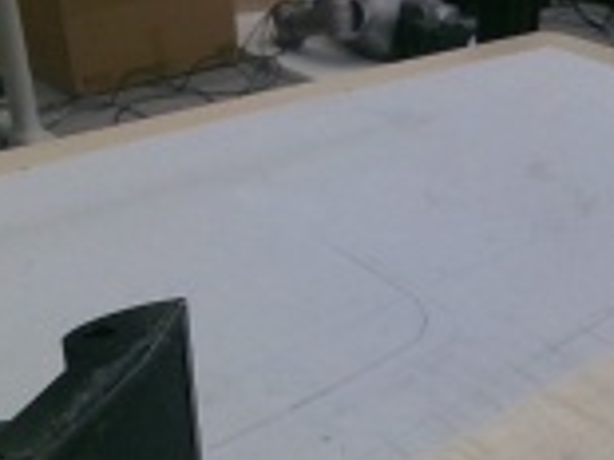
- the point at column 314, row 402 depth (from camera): 27.7 cm
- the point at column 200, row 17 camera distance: 263.7 cm
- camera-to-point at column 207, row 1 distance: 263.1 cm
